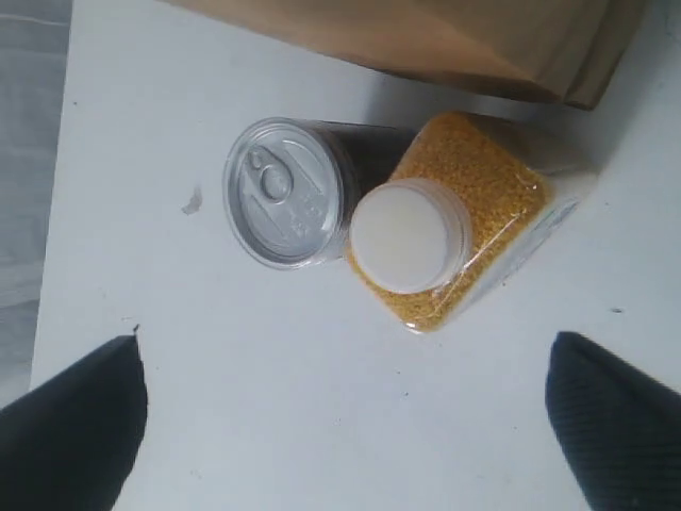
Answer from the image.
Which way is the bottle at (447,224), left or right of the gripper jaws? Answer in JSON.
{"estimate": "right"}
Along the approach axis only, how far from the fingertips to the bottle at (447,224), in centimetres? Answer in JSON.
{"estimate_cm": 5.9}
